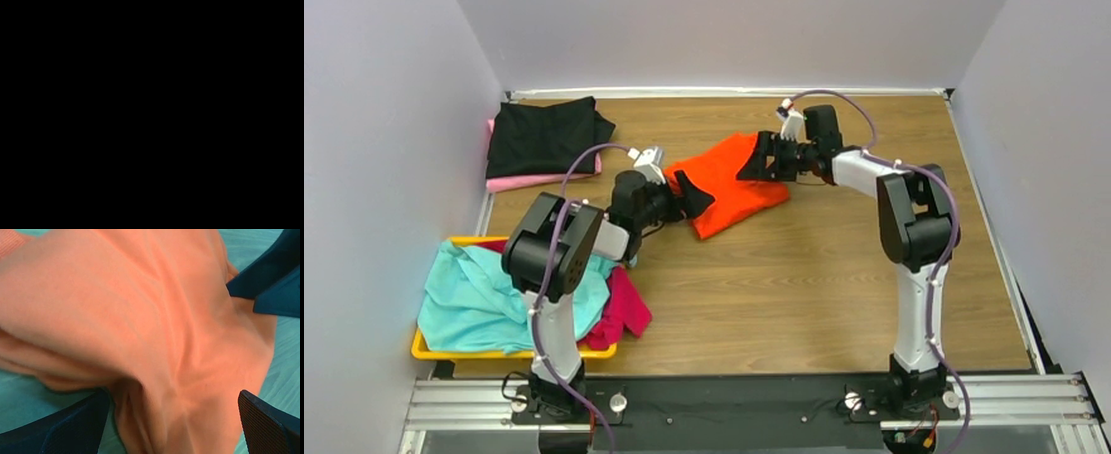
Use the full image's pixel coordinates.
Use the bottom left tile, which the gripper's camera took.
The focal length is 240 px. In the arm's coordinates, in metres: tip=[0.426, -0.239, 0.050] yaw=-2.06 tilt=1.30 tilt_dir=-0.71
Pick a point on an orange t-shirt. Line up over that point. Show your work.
Orange t-shirt: at (157, 339)
Going straight down, the gripper lands at: (170, 396)
Error right in the picture ≈ -0.019 m
Error up in the picture ≈ 0.029 m
Picture right, in the arm's axes = (cos(yaw), sin(yaw)) = (cos(-2.06), sin(-2.06)) = (-0.470, -0.883)
Picture up, in the arm's axes = (-sin(yaw), cos(yaw)) = (0.883, -0.470)
Move = error right × picture right + error up × picture up = -0.019 × (-0.470, -0.883) + 0.029 × (0.883, -0.470) = (0.035, 0.003) m
New position = tip + move = (0.426, -0.239) + (0.035, 0.003) = (0.461, -0.236) m
Distance to move = √(0.035² + 0.003²) = 0.035 m
Lined up to begin with (within 0.02 m)? 0.035 ≥ 0.02, so no
